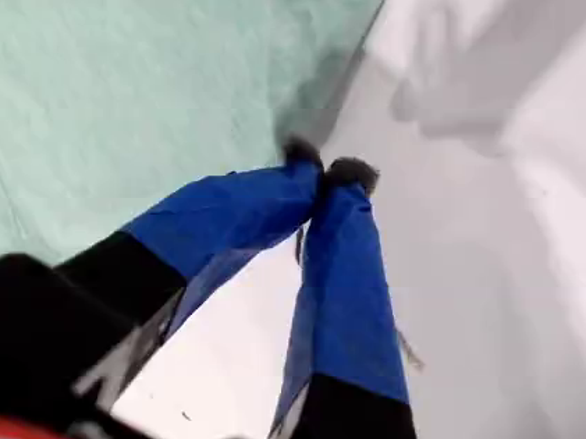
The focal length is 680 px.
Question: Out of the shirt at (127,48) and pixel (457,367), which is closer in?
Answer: pixel (457,367)

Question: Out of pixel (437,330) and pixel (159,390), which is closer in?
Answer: pixel (437,330)

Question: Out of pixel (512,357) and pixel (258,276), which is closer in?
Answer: pixel (512,357)

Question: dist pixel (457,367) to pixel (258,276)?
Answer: approx. 88 mm

